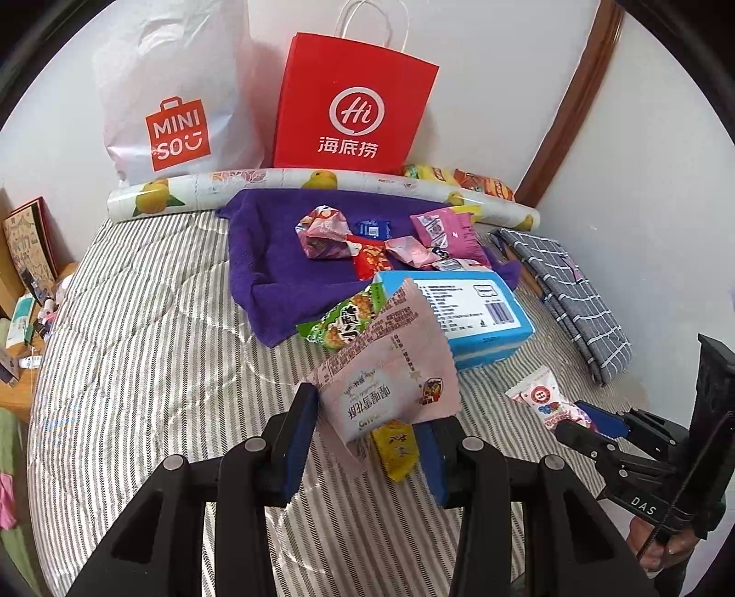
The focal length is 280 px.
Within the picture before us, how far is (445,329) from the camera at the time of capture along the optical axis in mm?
218

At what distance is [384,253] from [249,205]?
169 millimetres

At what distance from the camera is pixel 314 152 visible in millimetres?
386

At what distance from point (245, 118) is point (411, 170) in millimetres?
324

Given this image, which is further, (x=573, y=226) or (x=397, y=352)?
(x=573, y=226)

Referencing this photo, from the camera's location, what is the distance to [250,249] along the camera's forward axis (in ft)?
0.843

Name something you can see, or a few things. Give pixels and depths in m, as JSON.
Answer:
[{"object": "striped bedcover", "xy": [152, 368], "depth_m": 0.190}, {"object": "pale pink snack packet", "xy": [391, 381], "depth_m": 0.094}]

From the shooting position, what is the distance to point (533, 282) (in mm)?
418

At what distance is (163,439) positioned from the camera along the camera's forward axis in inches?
6.22

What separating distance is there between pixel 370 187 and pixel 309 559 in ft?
1.483

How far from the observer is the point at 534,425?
24.5 cm

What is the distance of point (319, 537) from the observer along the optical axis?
147 millimetres

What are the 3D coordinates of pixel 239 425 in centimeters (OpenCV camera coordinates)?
(-9.1, 7.9, 18.5)

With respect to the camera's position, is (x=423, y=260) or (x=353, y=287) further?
(x=423, y=260)

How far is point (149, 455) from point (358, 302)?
0.671 feet

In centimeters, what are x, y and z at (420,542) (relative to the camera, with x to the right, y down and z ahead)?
(4.3, 16.3, 15.6)

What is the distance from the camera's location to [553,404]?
156 millimetres

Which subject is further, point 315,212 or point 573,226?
point 573,226
